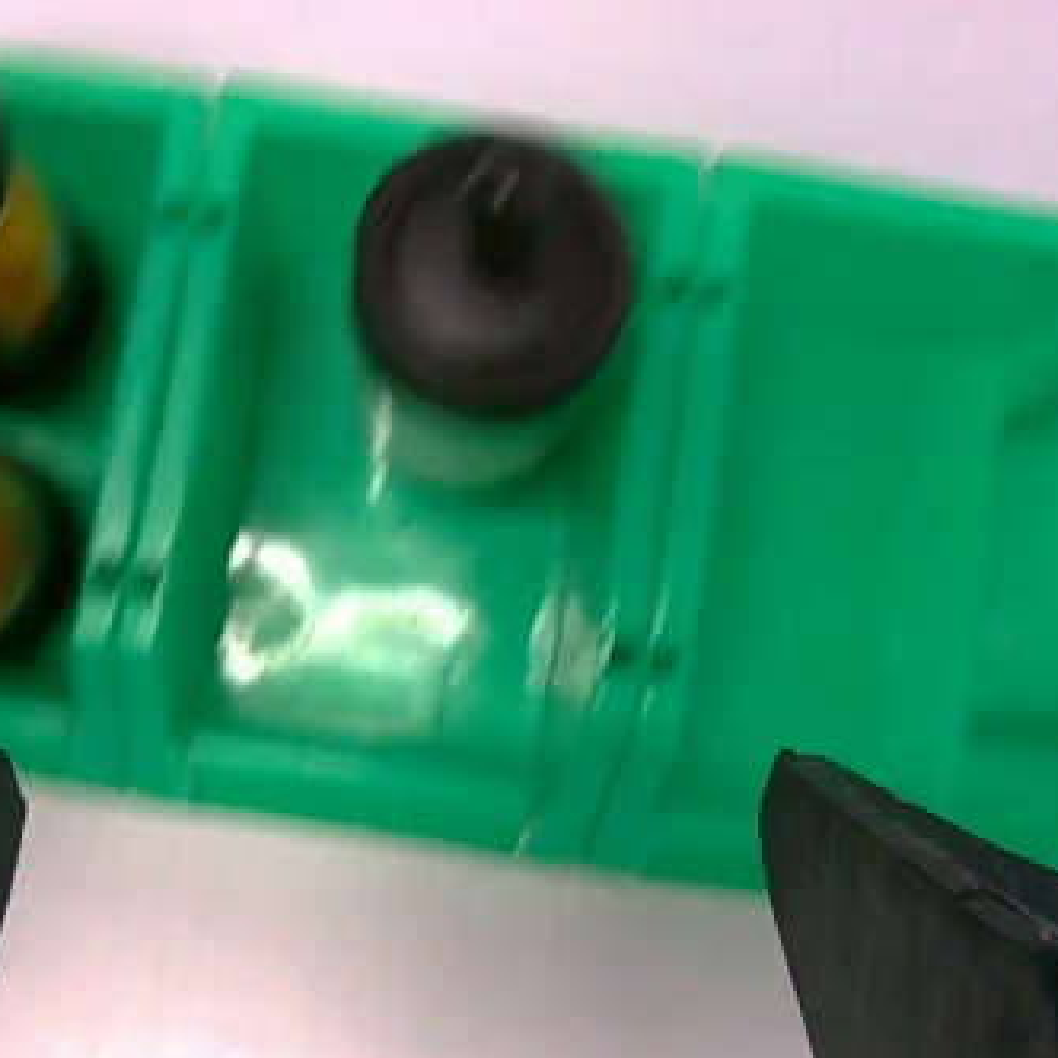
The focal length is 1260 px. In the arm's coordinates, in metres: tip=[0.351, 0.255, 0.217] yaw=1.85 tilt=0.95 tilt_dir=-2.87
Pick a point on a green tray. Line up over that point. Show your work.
Green tray: at (855, 514)
Where the gripper would land: (393, 745)
Error right in the image: about 0.136 m
Error up in the image: about 0.066 m
Image right, in the arm's axes = (cos(yaw), sin(yaw)) = (cos(1.85), sin(1.85)) = (-0.276, 0.961)
Image up, in the arm's axes = (-sin(yaw), cos(yaw)) = (-0.961, -0.276)
Move = error right * image right + error up * image up = 0.136 * (-0.276, 0.961) + 0.066 * (-0.961, -0.276) = (-0.101, 0.112) m
Goal = tip + move = (0.351, 0.255) + (-0.101, 0.112) = (0.250, 0.367) m
Distance to move = sqrt((-0.101)^2 + 0.112^2) = 0.151 m
Lined up before moving (within 0.02 m)? 0.151 >= 0.02, so no
